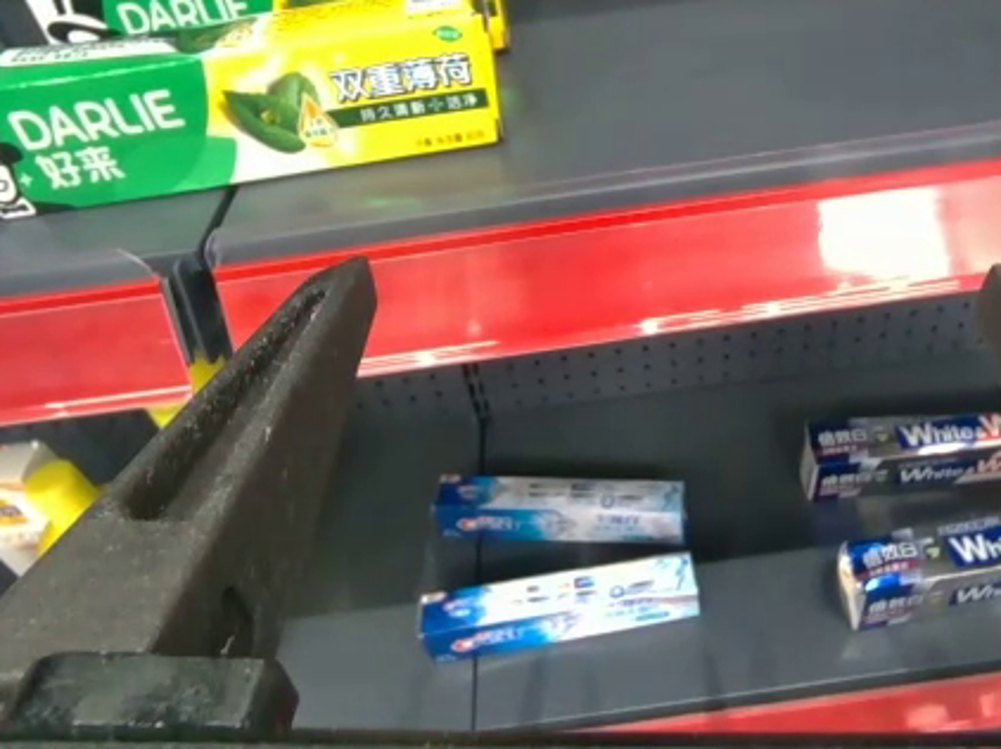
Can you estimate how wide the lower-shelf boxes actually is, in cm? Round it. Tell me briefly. 5 centimetres wide.
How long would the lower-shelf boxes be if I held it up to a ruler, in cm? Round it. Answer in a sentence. I'd guess 19 centimetres.
